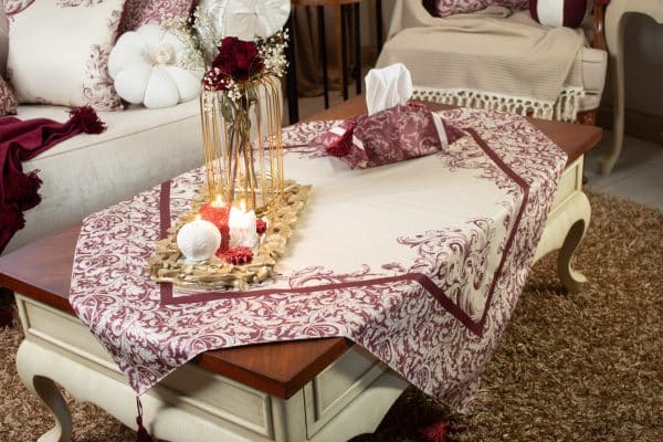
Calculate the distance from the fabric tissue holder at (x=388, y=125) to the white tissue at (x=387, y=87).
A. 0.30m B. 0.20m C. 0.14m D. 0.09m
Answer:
C
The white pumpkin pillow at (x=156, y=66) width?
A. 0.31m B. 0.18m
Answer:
A
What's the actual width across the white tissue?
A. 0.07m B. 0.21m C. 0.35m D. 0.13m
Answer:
D
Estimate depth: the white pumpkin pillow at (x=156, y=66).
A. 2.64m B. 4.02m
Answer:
B
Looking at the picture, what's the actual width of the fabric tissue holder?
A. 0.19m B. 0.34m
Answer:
B
